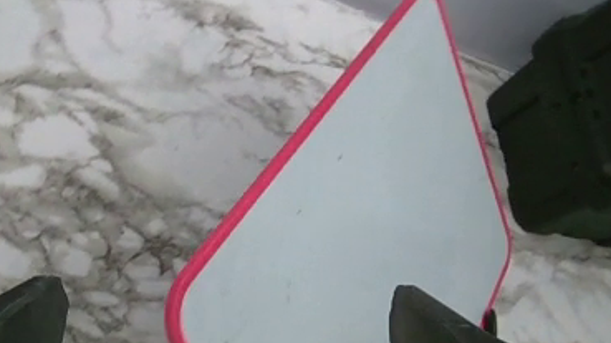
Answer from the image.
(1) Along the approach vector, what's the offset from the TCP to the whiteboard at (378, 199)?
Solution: about 8.0 inches
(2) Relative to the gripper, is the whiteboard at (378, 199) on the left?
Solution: no
